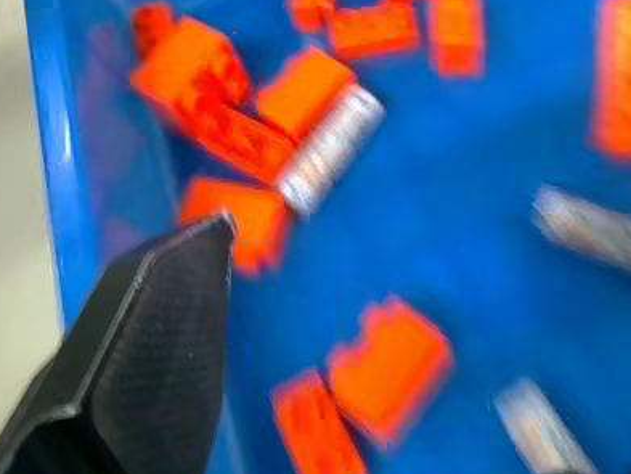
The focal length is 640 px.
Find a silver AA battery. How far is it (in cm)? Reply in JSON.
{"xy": [623, 241], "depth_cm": 18.1}
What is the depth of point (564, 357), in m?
0.17
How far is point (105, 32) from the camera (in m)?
0.21
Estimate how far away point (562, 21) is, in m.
0.23
